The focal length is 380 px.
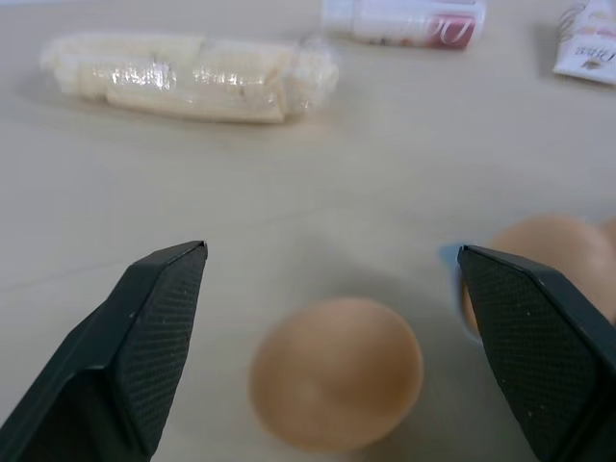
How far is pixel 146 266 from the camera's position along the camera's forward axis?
2.93 inches

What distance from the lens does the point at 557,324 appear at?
2.54 inches

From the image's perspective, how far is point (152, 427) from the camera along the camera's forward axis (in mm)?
68

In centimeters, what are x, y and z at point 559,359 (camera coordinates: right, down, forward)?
(4.3, 2.2, 6.4)

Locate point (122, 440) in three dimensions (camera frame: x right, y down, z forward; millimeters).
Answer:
(-30, 34, 61)

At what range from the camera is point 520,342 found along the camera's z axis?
0.244 ft

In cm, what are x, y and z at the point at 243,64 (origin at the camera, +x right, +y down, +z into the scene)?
(-4.3, -11.4, 25.5)

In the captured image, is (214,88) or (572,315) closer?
(572,315)

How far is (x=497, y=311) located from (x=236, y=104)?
0.709 ft

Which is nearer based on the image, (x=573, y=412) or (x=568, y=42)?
(x=573, y=412)

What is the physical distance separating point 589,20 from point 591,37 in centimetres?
2.5

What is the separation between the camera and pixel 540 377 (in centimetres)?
6.9

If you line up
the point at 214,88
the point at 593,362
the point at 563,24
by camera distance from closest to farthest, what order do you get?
the point at 593,362
the point at 214,88
the point at 563,24

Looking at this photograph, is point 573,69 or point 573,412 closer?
point 573,412

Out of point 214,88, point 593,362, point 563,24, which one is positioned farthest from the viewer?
point 563,24

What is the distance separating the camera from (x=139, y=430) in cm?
6.3

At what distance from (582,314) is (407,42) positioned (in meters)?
0.359

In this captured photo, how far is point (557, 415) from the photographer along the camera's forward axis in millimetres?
64

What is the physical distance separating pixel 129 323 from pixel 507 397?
7.5 cm

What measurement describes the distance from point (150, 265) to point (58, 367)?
0.024 meters

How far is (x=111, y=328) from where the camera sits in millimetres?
61

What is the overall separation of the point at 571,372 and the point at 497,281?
2.6 cm

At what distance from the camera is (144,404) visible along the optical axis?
64 mm
